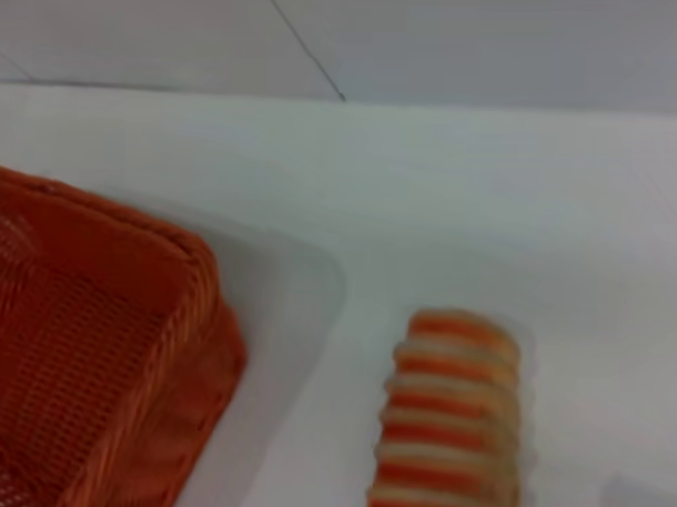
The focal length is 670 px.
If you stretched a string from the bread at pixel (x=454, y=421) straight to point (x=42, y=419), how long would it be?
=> Close to 29.4 centimeters.
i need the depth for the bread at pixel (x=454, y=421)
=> About 28.7 centimeters from the camera.
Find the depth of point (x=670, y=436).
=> The camera is 28.2 centimeters from point (x=670, y=436).
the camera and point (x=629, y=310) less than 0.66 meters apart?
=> yes
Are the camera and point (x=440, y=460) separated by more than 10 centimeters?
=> yes
